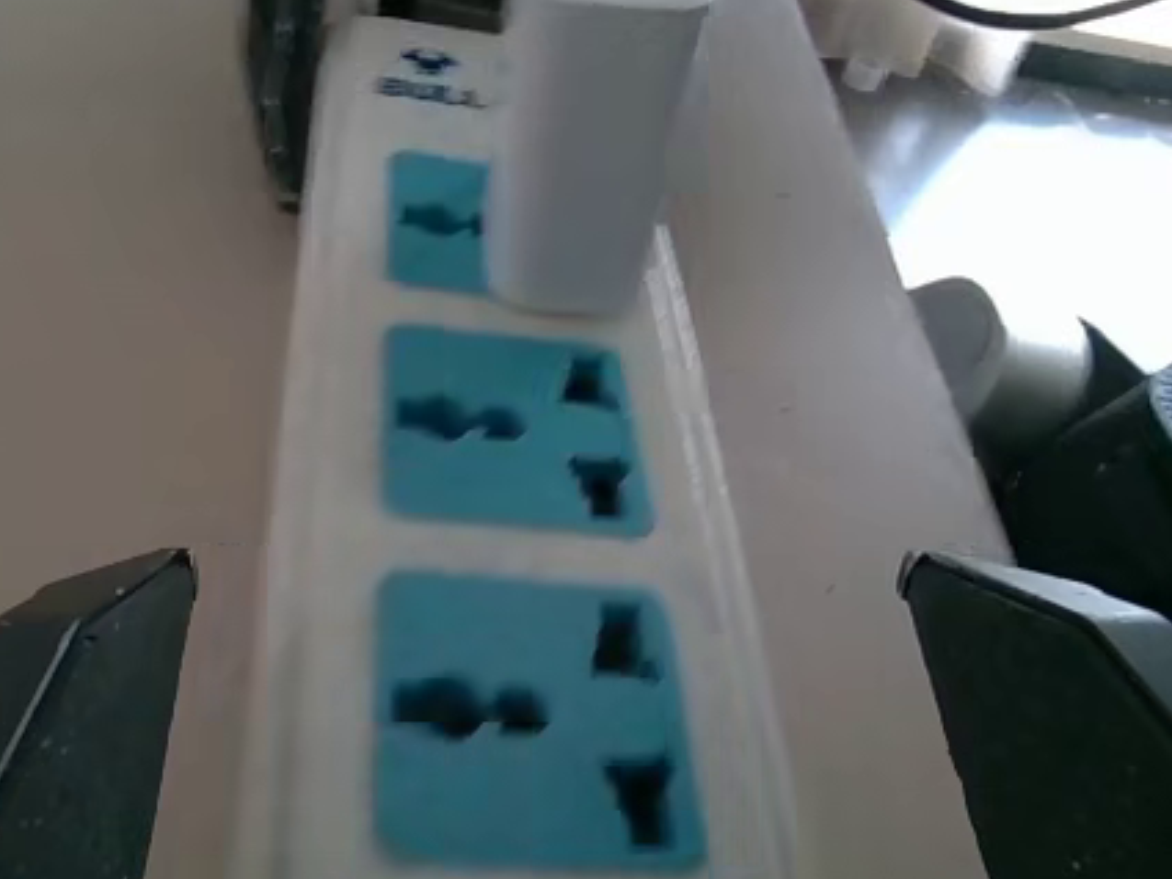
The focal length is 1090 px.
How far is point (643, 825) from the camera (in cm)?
11.3
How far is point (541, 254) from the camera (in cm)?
15.2
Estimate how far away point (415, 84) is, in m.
0.186
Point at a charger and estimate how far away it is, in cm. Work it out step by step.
Position in the image: (588, 89)
Endpoints: (502, 84), (678, 99)
Span in pixels = √((678 − 502)² + (99 − 84)²) = 177 px
True span ≈ 2.2 cm
Distance = focal length × true span ÷ span in pixels = 1090 × 2.2 ÷ 177 = 13.5 cm
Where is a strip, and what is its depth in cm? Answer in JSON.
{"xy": [514, 640], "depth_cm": 12.2}
